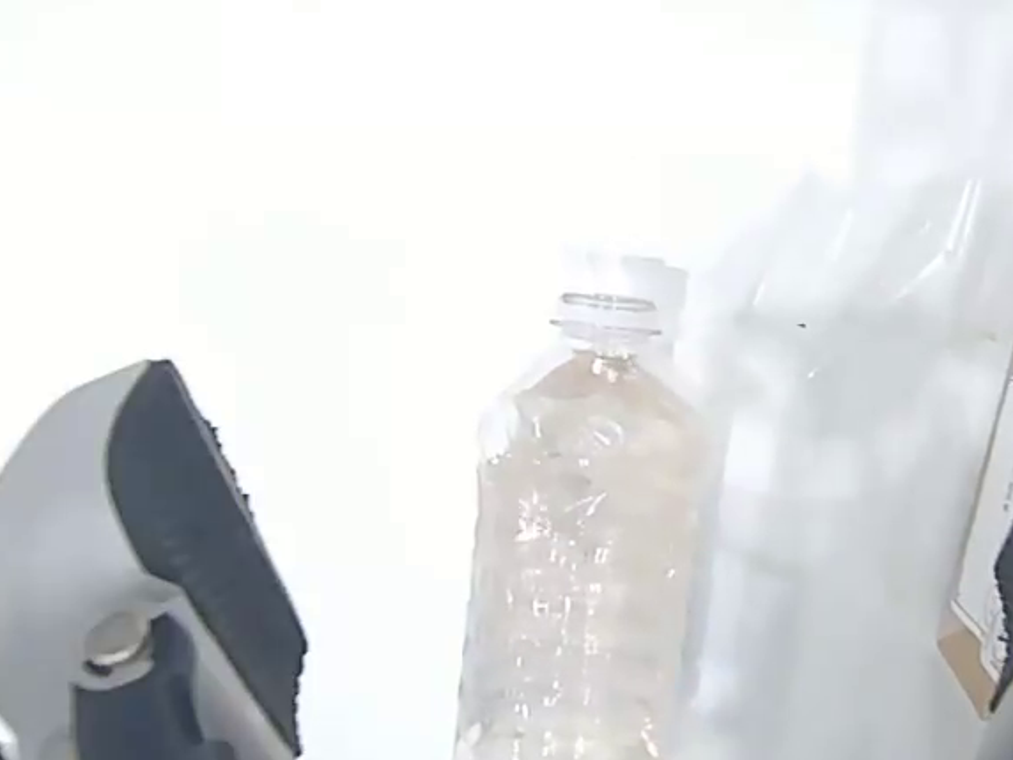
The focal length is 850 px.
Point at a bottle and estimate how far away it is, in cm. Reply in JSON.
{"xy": [594, 475], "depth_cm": 25.3}
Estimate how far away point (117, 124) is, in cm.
27.4
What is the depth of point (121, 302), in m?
0.285
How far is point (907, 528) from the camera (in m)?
0.279
